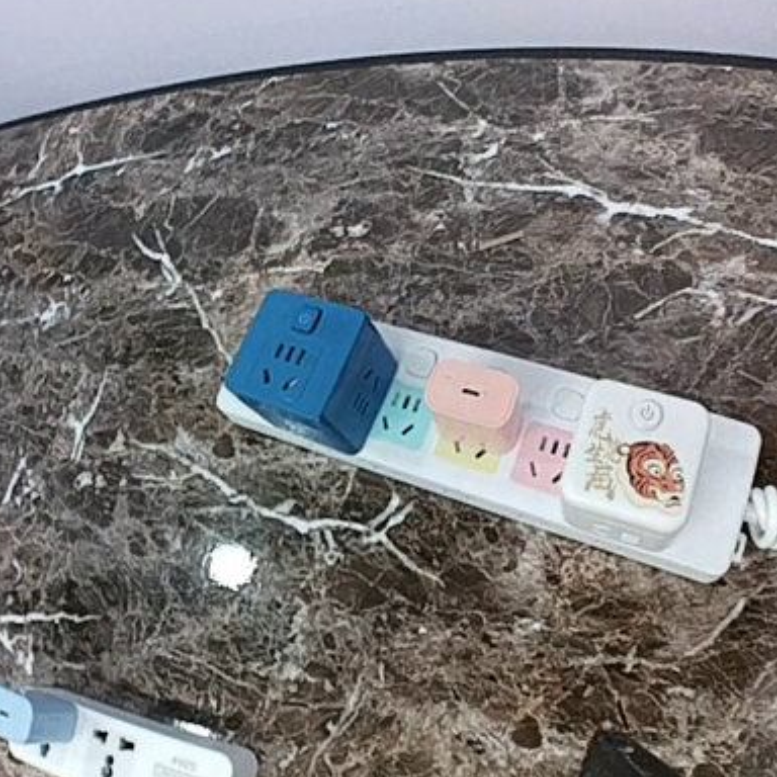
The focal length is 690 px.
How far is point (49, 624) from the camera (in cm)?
44.4
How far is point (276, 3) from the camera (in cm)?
50.9
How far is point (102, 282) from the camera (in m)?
0.537
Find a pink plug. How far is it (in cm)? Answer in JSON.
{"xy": [474, 403], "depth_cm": 31.0}
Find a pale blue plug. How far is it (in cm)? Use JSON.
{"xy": [19, 717], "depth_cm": 34.3}
